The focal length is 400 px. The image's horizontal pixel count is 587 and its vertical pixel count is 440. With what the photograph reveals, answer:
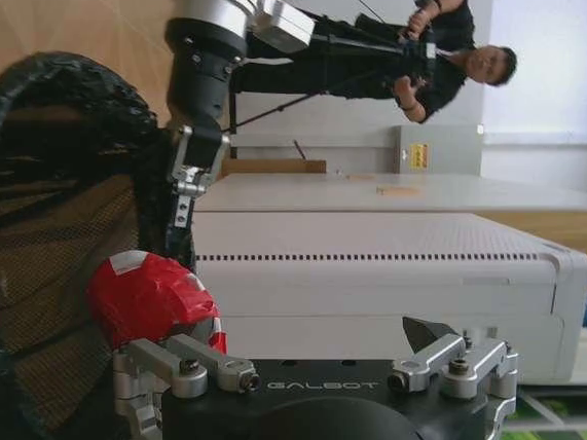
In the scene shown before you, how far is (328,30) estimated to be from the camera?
2023 mm

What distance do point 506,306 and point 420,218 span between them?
17.69 inches

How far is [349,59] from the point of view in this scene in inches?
82.16

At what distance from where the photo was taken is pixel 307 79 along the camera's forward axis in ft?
7.074

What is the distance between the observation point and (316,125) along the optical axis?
3.279 meters

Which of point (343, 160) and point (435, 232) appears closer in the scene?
point (435, 232)

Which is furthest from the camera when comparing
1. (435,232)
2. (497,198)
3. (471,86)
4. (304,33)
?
(471,86)

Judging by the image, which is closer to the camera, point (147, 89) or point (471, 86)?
point (147, 89)

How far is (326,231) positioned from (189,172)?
734 millimetres

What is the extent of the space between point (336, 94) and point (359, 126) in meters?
1.150

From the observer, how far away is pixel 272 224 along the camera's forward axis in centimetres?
112.7

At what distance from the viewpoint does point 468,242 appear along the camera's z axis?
0.935 m

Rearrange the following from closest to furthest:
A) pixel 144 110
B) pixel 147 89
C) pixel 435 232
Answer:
pixel 144 110 < pixel 435 232 < pixel 147 89

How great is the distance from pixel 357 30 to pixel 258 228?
143.7 cm

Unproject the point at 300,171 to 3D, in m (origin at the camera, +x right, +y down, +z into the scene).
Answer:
(0.051, -0.346, 2.890)

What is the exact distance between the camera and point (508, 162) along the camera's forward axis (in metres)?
3.389

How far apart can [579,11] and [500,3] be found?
0.629 metres

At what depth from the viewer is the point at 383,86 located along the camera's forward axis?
2165 mm

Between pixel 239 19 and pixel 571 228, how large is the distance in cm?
149.8

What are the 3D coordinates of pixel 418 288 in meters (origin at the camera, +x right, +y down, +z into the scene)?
(0.254, 0.139, 0.815)

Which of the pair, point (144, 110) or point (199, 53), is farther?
point (199, 53)

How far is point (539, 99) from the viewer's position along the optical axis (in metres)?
3.279

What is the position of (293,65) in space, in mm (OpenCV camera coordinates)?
(0, -809, 2133)
